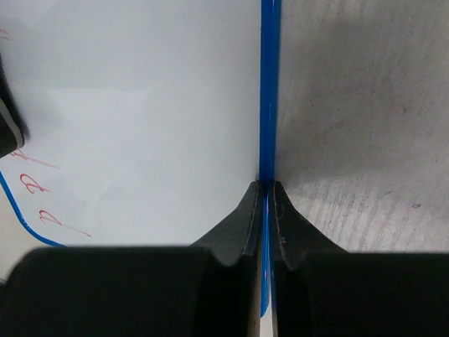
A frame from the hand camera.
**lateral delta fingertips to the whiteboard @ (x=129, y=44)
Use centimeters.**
6.0 cm to the left.

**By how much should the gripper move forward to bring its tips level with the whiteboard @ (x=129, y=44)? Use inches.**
1.8 in.

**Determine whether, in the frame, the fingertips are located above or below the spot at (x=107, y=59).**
Below.

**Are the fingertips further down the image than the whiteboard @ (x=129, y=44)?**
Yes.

